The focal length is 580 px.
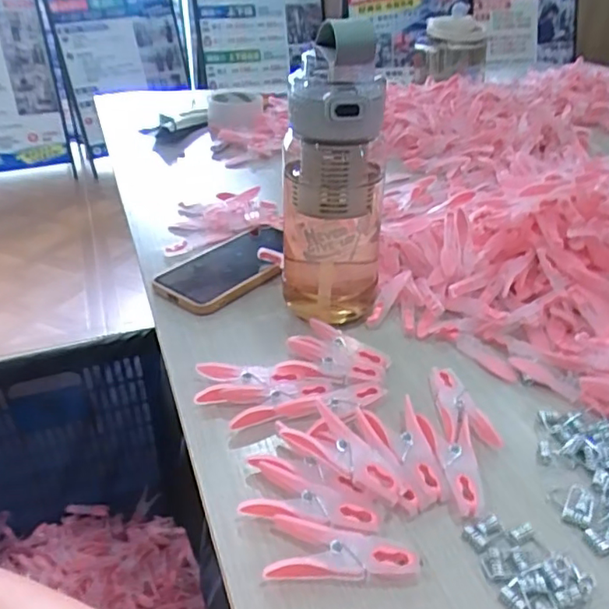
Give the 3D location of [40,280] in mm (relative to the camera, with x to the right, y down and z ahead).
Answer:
(-866, -78, 1913)

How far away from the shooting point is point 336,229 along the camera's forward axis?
435mm

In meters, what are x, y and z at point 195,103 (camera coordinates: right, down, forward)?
(-0.194, -0.358, 1.038)

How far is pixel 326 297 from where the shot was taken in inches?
20.06

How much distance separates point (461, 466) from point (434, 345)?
0.442ft

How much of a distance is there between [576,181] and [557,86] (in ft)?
1.95

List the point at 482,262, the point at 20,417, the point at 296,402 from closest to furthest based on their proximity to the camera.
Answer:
the point at 296,402
the point at 482,262
the point at 20,417

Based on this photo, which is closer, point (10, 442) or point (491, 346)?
point (491, 346)

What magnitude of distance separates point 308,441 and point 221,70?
2297mm

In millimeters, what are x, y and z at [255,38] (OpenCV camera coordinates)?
(-180, -968, 2126)

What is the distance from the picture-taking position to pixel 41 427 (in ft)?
3.52

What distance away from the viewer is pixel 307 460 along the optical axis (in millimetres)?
356

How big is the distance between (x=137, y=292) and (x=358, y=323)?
146.0 cm

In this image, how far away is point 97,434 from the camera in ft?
3.67

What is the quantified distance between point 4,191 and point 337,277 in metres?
2.46

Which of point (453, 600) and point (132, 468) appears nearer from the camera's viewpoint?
point (453, 600)

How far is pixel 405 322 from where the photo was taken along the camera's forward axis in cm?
49.0

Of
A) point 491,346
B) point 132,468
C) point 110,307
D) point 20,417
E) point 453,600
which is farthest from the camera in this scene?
point 110,307

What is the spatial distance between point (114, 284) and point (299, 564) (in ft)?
5.58

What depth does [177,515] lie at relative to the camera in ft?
3.77

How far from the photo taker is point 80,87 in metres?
2.55

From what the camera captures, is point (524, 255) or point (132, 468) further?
point (132, 468)

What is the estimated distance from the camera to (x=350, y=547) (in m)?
0.31
